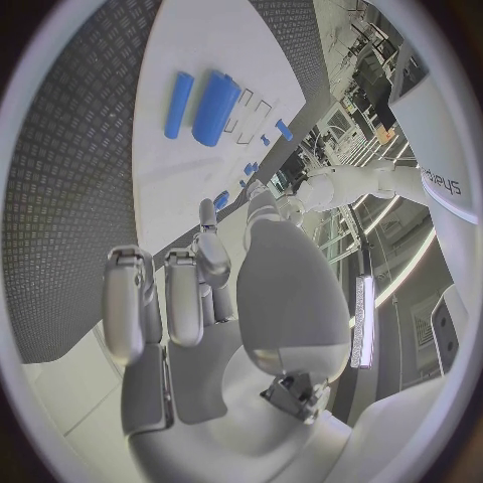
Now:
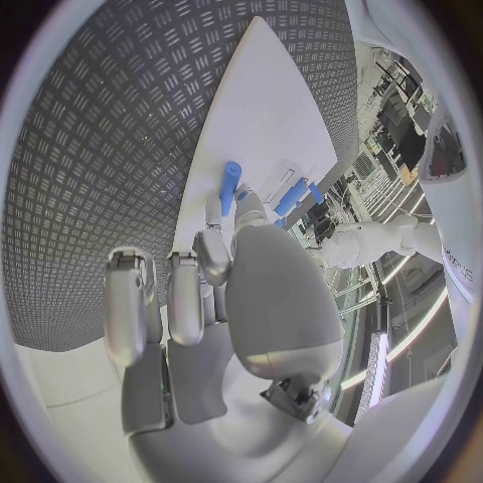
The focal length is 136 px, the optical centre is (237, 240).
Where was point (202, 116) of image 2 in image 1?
[140, 52]
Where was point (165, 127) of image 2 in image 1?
[109, 68]
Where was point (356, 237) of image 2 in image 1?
[331, 180]
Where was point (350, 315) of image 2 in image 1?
[334, 265]
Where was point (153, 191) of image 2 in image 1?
[103, 131]
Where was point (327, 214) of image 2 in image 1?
[304, 172]
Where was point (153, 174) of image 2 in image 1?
[102, 113]
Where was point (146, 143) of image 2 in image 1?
[94, 85]
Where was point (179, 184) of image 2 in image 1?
[127, 121]
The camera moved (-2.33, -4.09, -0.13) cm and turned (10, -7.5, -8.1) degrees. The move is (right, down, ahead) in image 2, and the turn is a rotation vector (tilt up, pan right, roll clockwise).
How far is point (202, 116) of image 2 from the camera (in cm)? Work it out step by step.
Same point in image 1: (140, 52)
Lens distortion: too large to triangulate
Depth by eye: about 7.0 cm
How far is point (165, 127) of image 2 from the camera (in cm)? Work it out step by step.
Same point in image 1: (109, 68)
Lens distortion: too large to triangulate
Depth by eye: about 6.2 cm
